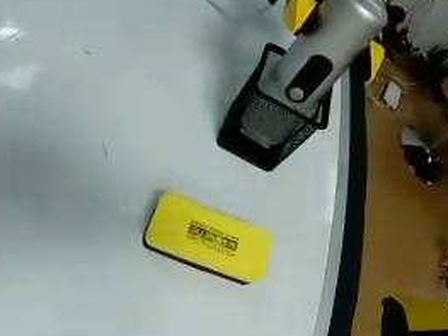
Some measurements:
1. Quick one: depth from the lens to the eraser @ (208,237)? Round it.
Depth: 30 centimeters.
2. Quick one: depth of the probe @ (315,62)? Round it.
Depth: 26 centimeters.
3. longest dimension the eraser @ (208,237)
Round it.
Around 11 centimeters, longest side.
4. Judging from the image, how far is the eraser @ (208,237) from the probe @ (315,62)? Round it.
About 17 centimeters.
